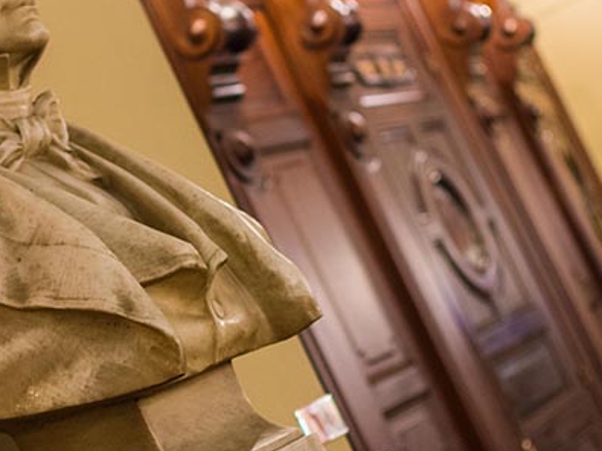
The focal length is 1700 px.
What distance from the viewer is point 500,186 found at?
19.5ft

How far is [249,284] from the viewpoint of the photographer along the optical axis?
234cm

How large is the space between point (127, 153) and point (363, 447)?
1.96 meters

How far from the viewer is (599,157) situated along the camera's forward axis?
24.6ft

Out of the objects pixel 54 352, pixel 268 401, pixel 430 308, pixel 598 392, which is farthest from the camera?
pixel 598 392

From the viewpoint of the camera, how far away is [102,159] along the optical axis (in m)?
2.40

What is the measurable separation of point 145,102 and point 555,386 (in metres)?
2.83

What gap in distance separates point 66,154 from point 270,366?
2.50 ft

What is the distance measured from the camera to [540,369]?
5.46 metres

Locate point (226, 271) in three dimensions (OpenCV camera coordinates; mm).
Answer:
(-102, 64, 2336)

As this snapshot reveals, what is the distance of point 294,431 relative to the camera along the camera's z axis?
2.28 metres

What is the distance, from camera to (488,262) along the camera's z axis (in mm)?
5438

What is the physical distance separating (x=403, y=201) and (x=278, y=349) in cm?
215

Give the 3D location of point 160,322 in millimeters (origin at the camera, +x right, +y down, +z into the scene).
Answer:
(-168, 116, 2051)

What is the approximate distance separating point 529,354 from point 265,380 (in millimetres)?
2646

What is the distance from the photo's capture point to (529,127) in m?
6.47

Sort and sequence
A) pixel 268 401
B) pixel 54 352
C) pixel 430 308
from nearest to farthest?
pixel 54 352, pixel 268 401, pixel 430 308

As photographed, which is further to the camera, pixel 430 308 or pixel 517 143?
pixel 517 143

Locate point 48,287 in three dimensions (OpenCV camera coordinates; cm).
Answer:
(-30, 7, 204)

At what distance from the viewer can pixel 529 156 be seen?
640 centimetres

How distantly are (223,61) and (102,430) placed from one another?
2055 millimetres

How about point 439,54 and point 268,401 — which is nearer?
point 268,401

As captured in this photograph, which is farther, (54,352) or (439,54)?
(439,54)
